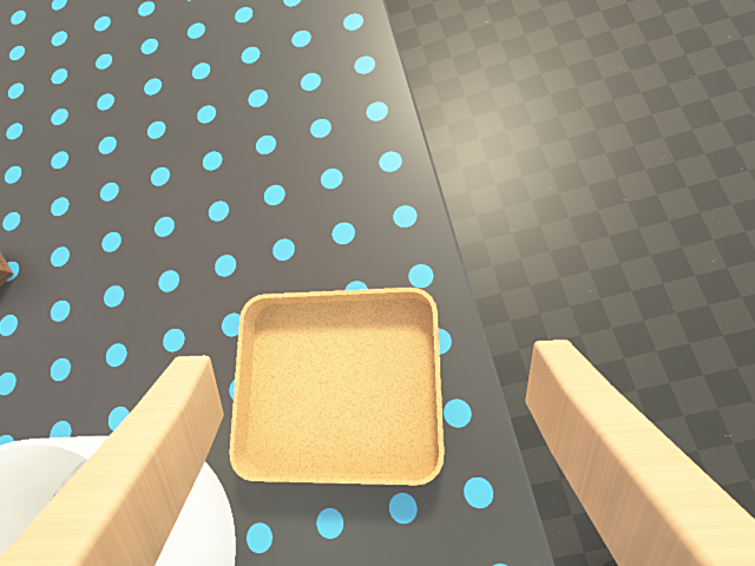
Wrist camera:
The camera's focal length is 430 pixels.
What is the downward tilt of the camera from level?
~72 degrees.

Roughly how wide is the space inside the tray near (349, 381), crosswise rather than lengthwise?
~95 mm.

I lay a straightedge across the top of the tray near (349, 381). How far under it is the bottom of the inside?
~16 mm.

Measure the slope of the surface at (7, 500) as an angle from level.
~87 degrees.

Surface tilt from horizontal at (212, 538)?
~87 degrees.

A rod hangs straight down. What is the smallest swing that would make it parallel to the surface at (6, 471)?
~3 degrees.

